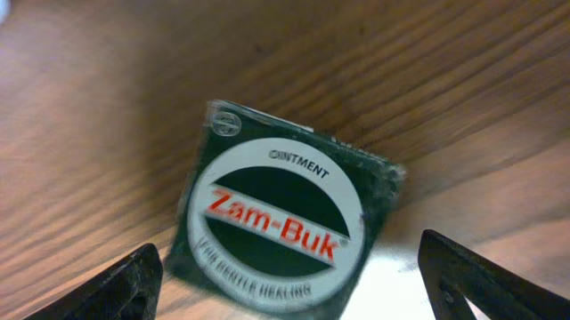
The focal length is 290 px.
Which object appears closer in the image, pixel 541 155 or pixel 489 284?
pixel 489 284

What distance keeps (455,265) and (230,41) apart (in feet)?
0.349

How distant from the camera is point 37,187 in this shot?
0.128m

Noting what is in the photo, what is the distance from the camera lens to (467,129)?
0.358ft

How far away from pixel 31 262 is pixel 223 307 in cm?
9.1

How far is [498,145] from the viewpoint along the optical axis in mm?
108

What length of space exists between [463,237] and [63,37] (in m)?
0.183

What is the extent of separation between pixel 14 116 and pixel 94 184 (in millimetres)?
47

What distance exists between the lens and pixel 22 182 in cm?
12.8

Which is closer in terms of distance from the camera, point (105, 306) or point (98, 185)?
point (105, 306)

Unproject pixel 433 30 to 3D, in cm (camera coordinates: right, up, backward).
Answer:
(5.6, 4.8, -10.7)

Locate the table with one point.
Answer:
(482, 72)

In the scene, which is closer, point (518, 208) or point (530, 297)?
point (530, 297)

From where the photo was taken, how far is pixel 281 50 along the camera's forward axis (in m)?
0.113

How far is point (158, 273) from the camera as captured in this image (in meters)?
0.089

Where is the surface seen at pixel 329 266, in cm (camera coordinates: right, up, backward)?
(1.5, -3.5, -9.3)

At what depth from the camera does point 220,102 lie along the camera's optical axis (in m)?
0.116

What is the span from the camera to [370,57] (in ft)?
0.360
